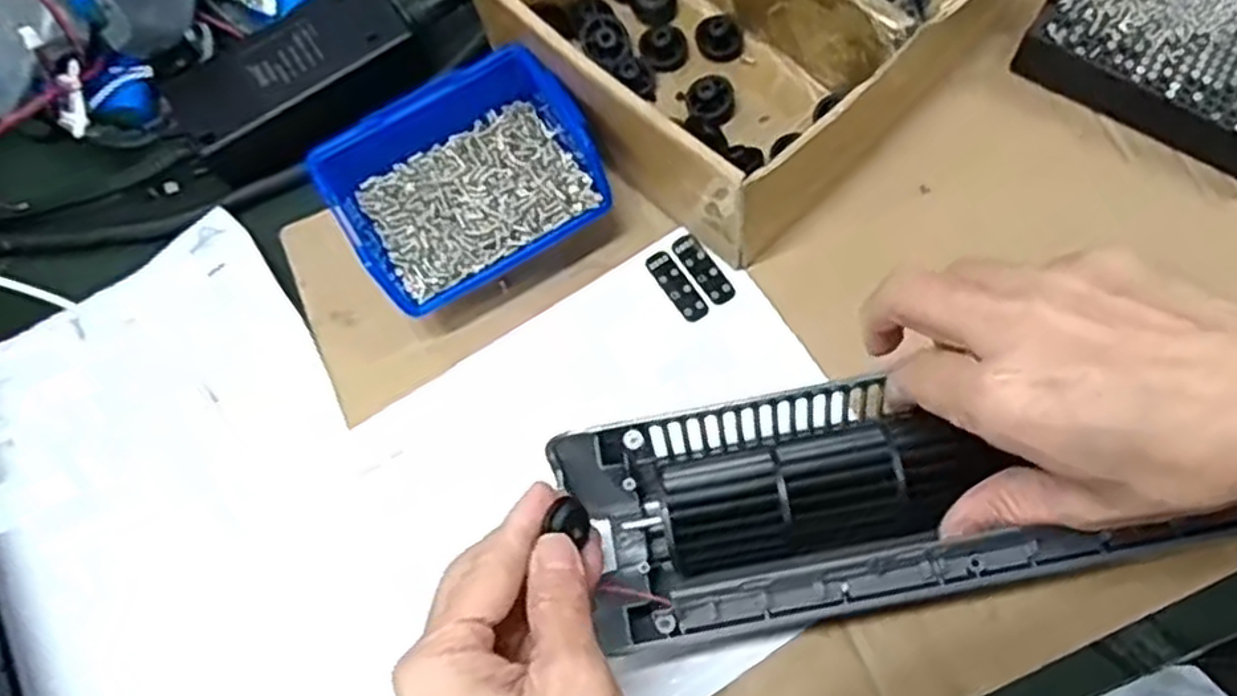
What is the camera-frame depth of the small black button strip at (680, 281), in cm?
40.9
